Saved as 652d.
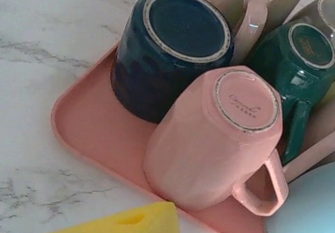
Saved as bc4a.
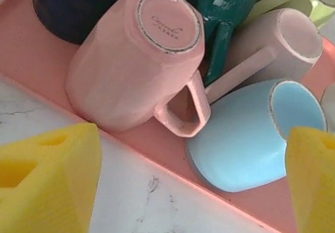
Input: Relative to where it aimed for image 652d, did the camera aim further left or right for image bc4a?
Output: right
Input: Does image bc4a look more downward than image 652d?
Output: yes
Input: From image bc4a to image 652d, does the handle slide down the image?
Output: yes
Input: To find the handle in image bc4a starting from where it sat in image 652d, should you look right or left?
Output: left
